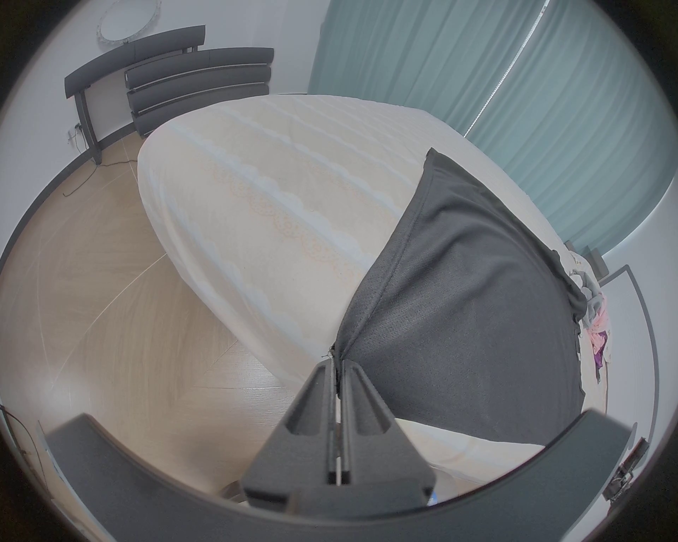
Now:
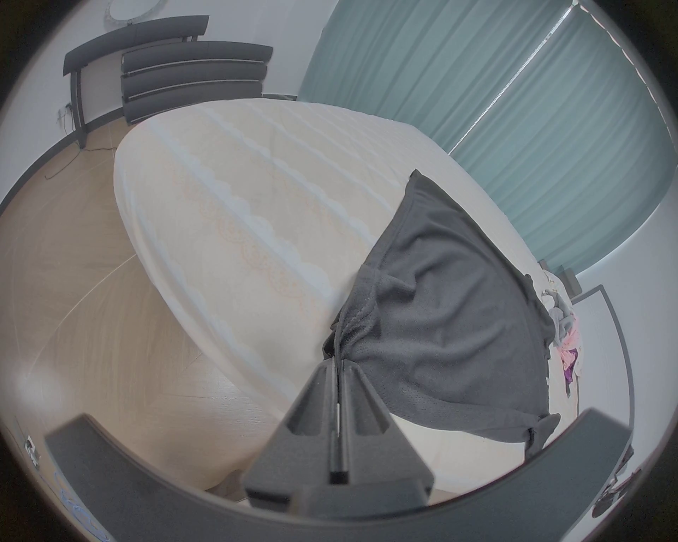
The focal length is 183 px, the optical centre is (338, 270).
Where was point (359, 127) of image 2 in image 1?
[371, 114]
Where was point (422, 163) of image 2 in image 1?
[437, 143]
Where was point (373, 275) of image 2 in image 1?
[403, 242]
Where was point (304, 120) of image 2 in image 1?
[318, 110]
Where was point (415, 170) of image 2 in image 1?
[431, 149]
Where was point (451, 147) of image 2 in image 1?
[465, 129]
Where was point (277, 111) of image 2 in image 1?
[290, 104]
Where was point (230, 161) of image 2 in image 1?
[253, 148]
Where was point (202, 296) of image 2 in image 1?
[237, 267]
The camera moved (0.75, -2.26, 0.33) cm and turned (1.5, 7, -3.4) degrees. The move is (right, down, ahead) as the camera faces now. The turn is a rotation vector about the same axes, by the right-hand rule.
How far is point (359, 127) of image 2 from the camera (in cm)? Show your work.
Match in image 1: (371, 114)
Lens distortion: too large to triangulate
Estimated depth ~ 39.2 cm
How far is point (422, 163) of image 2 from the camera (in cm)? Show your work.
Match in image 1: (437, 143)
Lens distortion: too large to triangulate
Estimated depth ~ 45.0 cm
